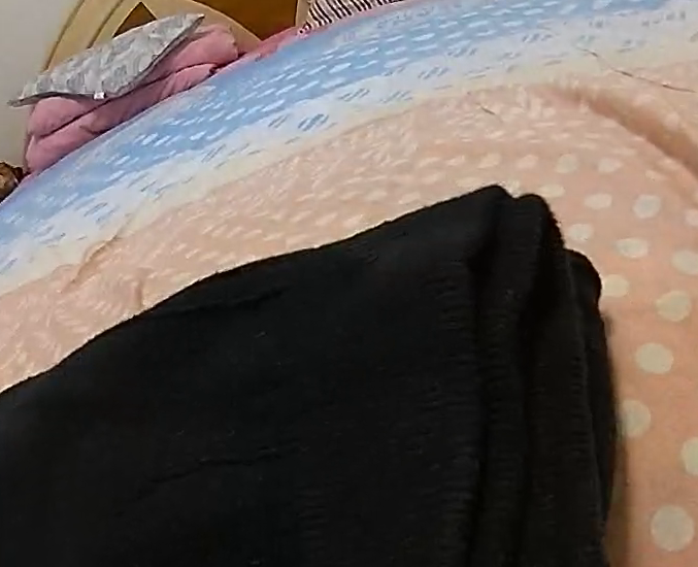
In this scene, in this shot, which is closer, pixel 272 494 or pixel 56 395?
pixel 272 494

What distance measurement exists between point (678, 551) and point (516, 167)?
0.17 m

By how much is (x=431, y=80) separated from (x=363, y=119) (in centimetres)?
9.3

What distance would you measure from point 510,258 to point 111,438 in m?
0.11

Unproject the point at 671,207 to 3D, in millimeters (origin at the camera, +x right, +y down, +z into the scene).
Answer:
(100, -28, 183)

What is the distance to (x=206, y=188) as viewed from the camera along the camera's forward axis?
1.645 ft

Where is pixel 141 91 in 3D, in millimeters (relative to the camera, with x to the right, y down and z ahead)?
(-501, -481, 1434)

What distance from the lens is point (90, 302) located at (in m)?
0.35

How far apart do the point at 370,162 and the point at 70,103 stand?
1.38 metres

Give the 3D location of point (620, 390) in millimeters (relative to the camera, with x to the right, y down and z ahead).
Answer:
(65, 24, 142)

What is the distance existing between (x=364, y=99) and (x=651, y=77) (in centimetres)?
26.4

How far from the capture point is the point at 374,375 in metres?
0.13

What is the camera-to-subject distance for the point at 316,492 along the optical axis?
118 mm

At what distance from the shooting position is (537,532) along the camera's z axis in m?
0.10

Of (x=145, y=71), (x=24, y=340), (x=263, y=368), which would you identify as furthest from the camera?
(x=145, y=71)

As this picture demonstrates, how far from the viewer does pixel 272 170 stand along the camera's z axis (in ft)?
1.46

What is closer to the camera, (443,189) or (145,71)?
(443,189)

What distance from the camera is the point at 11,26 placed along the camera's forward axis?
181.6 centimetres

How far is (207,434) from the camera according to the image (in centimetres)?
14.1

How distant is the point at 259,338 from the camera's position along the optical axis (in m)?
0.15

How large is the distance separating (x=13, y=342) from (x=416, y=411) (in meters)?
0.39

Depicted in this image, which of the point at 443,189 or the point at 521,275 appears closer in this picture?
the point at 521,275

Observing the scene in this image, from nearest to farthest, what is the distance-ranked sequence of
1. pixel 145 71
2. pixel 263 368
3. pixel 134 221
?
1. pixel 263 368
2. pixel 134 221
3. pixel 145 71
